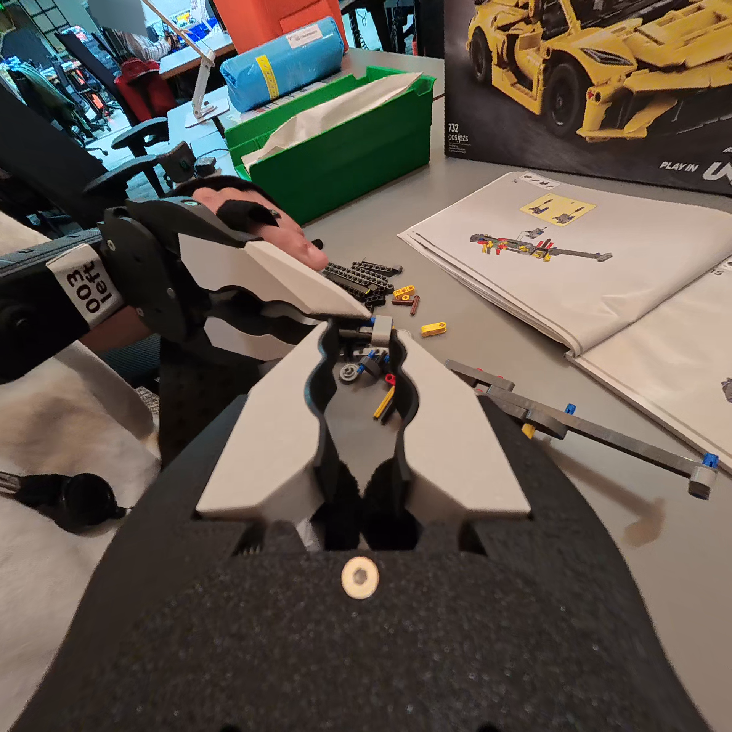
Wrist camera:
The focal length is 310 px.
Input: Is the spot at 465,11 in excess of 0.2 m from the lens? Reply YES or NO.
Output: YES
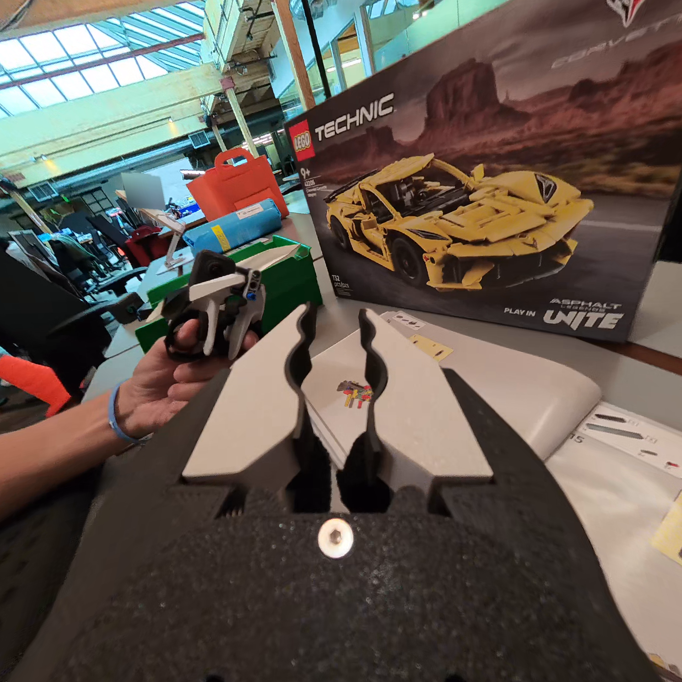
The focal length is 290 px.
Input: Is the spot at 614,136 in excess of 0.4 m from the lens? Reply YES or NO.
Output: NO
